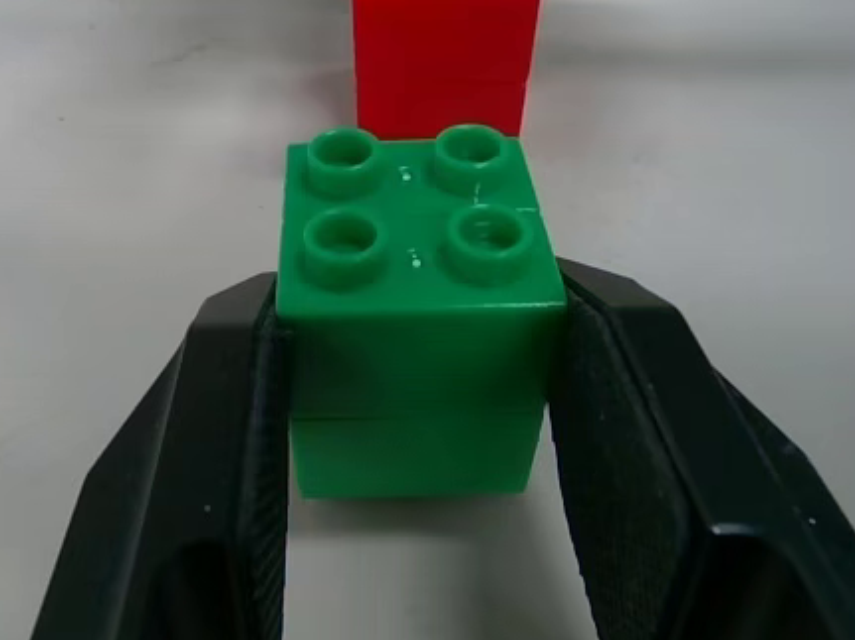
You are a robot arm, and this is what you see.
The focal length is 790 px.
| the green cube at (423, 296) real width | 0.029 m. |
